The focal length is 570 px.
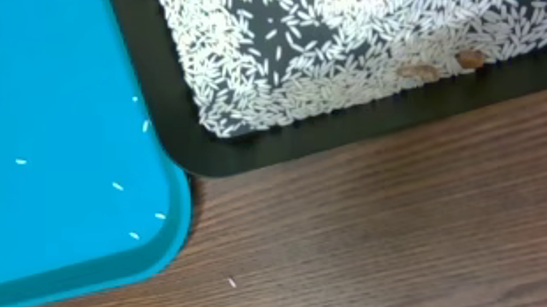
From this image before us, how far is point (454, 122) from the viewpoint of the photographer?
278 mm

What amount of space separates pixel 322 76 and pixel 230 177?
0.06m

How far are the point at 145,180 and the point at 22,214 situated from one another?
81 mm

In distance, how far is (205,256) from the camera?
30.7 cm

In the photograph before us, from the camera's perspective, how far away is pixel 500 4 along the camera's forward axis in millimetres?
263

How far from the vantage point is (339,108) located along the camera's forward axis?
0.915 feet

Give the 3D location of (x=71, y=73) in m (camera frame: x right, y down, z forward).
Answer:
(-0.105, -0.042, 0.288)

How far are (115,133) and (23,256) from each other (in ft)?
0.33

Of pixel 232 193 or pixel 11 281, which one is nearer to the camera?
pixel 232 193

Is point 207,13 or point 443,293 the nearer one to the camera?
point 207,13

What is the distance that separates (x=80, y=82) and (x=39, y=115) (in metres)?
0.03

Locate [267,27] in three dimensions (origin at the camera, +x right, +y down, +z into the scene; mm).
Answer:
(-4, -57, 273)

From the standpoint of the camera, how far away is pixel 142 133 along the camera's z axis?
291 mm

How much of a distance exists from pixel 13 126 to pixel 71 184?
4.6cm

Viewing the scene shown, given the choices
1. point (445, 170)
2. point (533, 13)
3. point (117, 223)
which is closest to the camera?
point (533, 13)

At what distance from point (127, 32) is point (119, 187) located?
0.273 ft

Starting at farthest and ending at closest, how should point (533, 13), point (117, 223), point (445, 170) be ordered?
point (117, 223) > point (445, 170) > point (533, 13)

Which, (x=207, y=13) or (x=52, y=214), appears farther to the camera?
(x=52, y=214)

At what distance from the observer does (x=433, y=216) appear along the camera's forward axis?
0.947 feet

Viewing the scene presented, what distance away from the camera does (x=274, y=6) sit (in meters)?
0.27

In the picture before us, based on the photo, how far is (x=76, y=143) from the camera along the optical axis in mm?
296

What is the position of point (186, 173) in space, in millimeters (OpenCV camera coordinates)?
(-44, 10, 284)

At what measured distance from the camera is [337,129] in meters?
0.27
